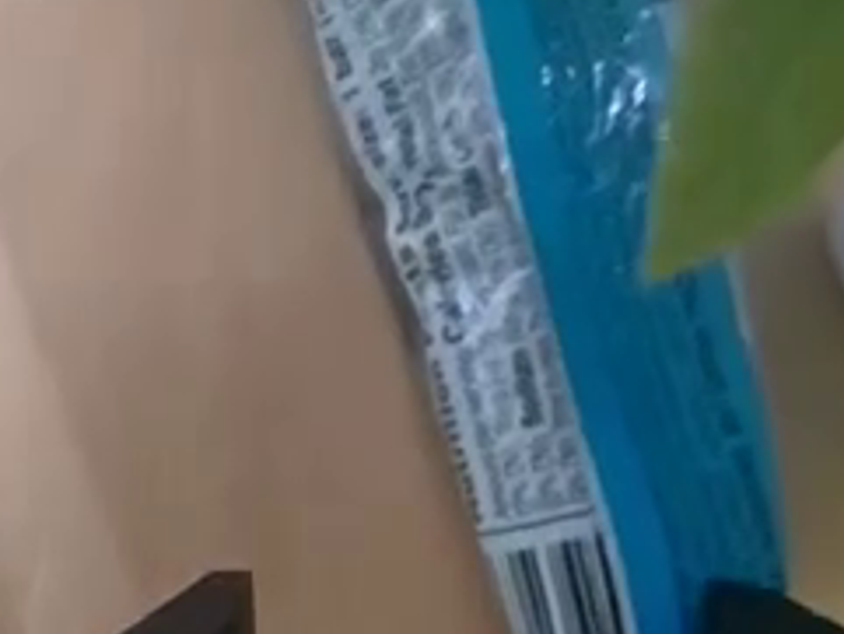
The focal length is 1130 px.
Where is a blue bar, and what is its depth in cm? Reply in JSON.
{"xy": [558, 390], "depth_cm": 9.9}
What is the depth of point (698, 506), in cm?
10.4
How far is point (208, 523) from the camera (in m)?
0.119
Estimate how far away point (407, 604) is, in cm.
12.3
